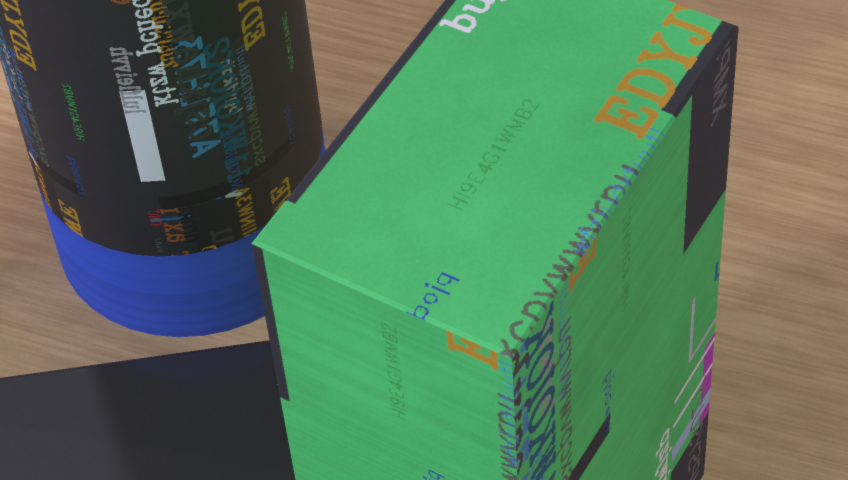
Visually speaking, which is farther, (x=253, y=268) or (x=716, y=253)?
(x=253, y=268)

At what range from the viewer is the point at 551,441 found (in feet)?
1.60

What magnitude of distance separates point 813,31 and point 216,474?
25.7cm

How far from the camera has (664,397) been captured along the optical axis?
563 millimetres

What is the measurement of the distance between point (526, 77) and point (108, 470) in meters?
0.22

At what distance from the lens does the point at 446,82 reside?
48.8 cm

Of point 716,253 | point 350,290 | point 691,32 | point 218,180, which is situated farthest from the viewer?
point 218,180

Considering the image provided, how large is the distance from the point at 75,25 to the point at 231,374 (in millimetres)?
132

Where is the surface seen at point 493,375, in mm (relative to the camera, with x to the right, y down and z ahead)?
(14, 27, 450)

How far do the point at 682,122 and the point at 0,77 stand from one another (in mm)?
336

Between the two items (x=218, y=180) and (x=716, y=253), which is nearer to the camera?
(x=716, y=253)

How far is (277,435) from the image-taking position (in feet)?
2.12

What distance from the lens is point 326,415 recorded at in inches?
19.77

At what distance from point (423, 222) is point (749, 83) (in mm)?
293

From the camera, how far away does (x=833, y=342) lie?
665mm

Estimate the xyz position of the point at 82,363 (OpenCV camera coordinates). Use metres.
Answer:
(-0.104, 0.038, 0.676)

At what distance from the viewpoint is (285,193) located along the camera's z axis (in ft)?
2.14

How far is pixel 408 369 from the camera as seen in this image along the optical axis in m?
0.47

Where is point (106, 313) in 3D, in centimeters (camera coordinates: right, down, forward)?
(-9.7, 2.3, 68.4)

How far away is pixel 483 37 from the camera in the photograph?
19.54 inches

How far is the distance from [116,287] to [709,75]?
242 millimetres

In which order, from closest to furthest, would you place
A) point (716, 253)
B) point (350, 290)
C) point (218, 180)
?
point (350, 290) < point (716, 253) < point (218, 180)
